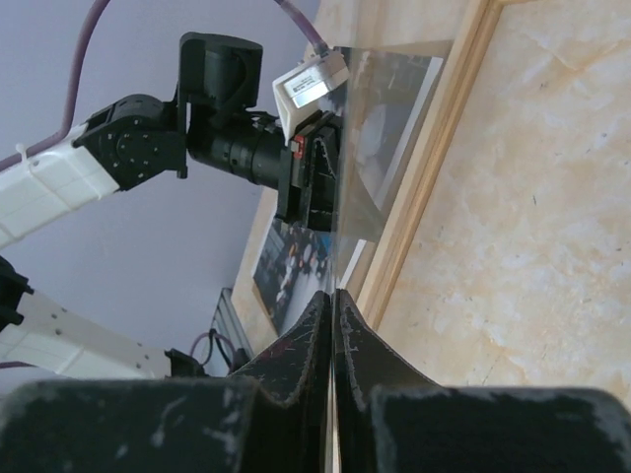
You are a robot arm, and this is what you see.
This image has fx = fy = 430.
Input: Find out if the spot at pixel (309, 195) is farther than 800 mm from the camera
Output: No.
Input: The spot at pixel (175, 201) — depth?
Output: Approximately 827 mm.
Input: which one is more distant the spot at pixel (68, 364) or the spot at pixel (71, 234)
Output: The spot at pixel (71, 234).
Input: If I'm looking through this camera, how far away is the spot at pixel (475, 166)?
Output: Approximately 334 mm.
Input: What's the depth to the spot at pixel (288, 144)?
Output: Approximately 357 mm.
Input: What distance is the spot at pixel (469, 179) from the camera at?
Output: Approximately 337 mm.
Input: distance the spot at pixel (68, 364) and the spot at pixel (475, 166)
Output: Approximately 484 mm.
